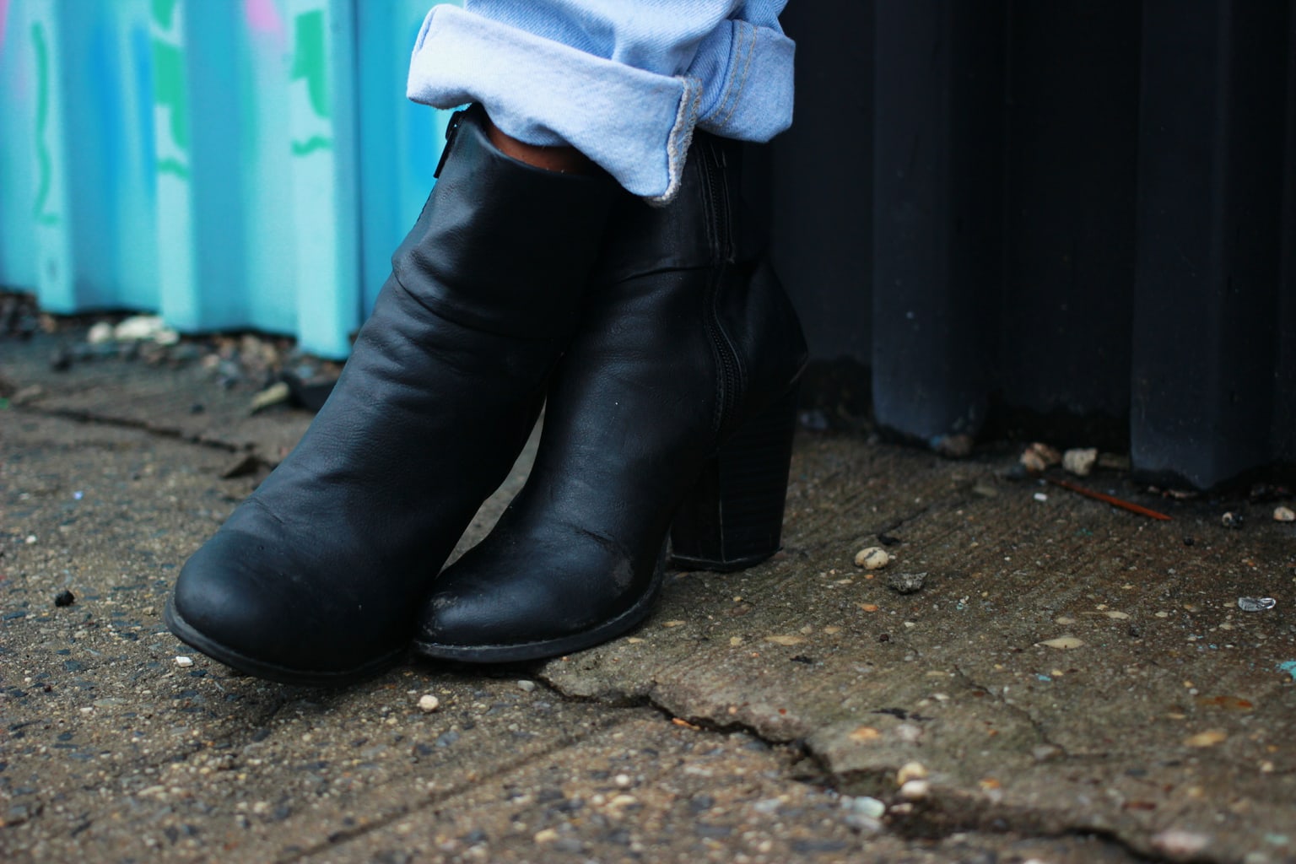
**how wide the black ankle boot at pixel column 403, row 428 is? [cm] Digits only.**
8.3

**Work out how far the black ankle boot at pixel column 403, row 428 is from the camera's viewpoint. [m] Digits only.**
0.829

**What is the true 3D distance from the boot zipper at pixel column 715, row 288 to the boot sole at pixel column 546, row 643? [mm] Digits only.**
186

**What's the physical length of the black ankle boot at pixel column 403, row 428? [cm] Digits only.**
25.7

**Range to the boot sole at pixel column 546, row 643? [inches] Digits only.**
32.4

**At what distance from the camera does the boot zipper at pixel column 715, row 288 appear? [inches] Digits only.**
34.6

